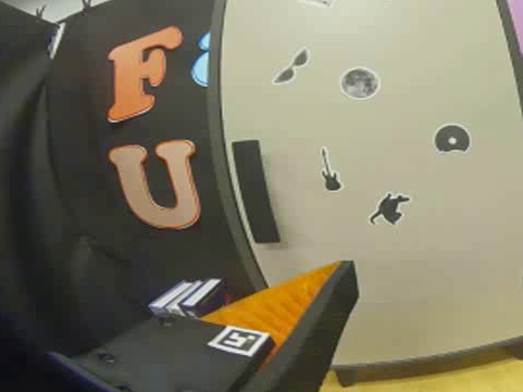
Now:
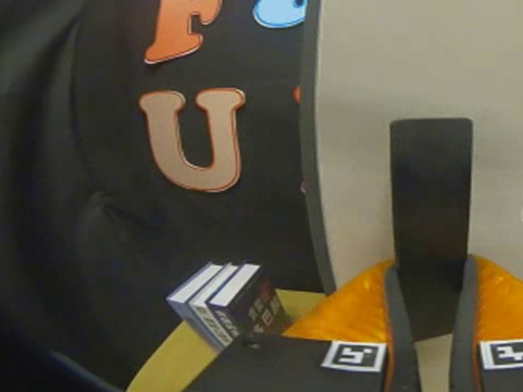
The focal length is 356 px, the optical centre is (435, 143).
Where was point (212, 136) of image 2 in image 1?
[173, 181]
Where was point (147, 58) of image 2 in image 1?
[110, 117]
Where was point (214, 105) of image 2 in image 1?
[171, 155]
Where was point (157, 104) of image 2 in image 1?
[123, 157]
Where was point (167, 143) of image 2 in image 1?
[137, 190]
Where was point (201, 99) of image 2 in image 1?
[160, 150]
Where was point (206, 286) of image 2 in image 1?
[179, 295]
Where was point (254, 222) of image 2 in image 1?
[217, 250]
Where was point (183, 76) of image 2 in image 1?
[142, 132]
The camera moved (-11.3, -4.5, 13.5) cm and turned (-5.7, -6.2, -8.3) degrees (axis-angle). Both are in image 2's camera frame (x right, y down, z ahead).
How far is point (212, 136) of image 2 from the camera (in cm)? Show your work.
Same point in image 1: (173, 181)
Lens distortion: too large to triangulate
Depth ≈ 69.8 cm
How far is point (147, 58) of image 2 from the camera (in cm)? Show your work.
Same point in image 1: (110, 117)
Lens distortion: too large to triangulate
Depth ≈ 66.5 cm
